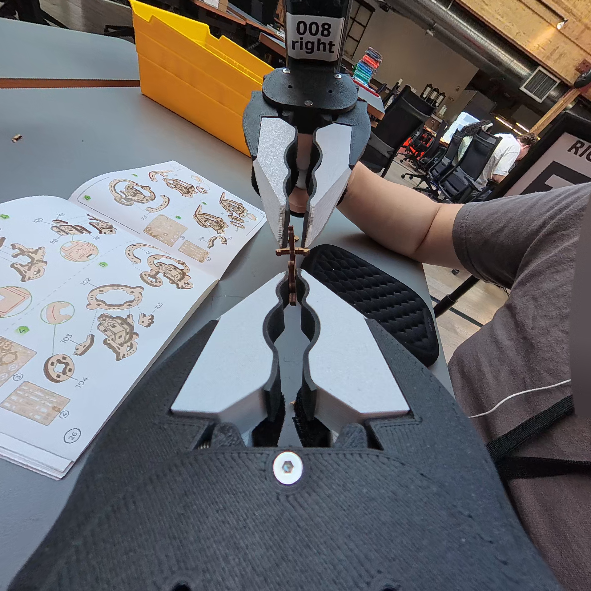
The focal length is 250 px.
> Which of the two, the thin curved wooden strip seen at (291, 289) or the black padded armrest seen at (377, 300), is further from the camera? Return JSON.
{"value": "black padded armrest"}
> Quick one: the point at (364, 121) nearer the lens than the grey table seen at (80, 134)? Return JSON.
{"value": true}
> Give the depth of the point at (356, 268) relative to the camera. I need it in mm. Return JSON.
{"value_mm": 313}
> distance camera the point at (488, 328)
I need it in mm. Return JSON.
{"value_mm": 309}
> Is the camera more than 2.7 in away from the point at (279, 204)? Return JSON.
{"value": true}
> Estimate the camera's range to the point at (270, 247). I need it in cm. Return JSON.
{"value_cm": 29.2}
